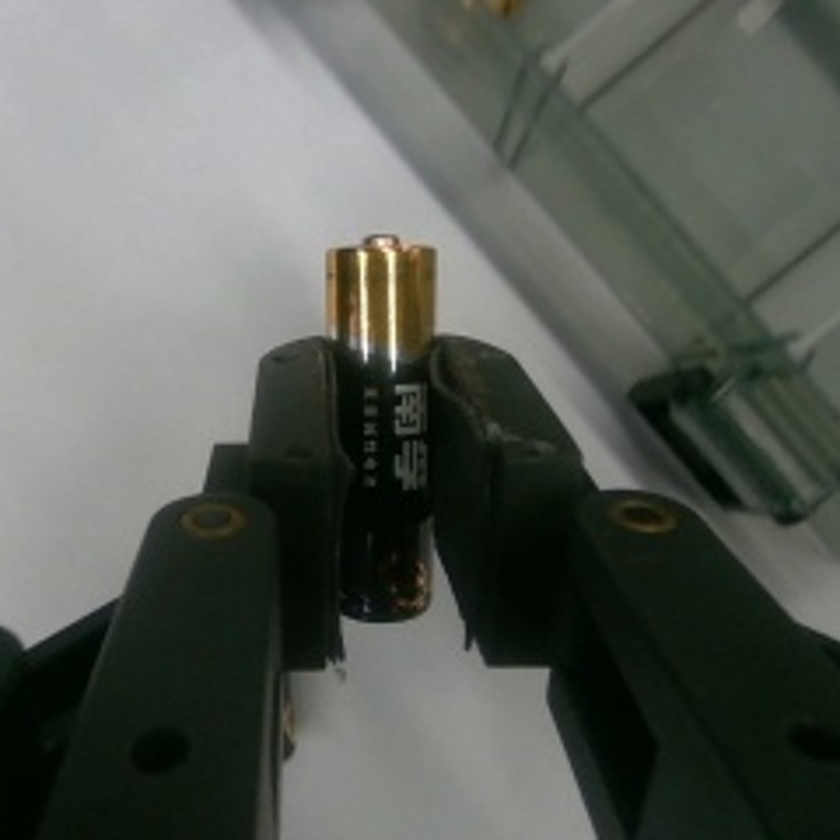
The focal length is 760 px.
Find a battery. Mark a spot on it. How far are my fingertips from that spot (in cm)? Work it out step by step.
Where the fingertips would meet: pixel (384, 464), depth ~ 11.2 cm
Battery: pixel (379, 271), depth ~ 8.6 cm
Ahead = object depth - fingertip depth = 8.6 - 11.2 = -2.6 cm
Right of the fingertips ~ -0.3 cm
Down from the fingertips ~ -2.3 cm
Straight-line distance = sqrt(ahead**2 + right**2 + down**2) = sqrt((-2.6)**2 + (-0.3)**2 + (-2.3)**2) = 3.5 cm
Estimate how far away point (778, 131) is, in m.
0.13
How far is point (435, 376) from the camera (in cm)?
8.9
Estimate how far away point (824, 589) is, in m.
0.14
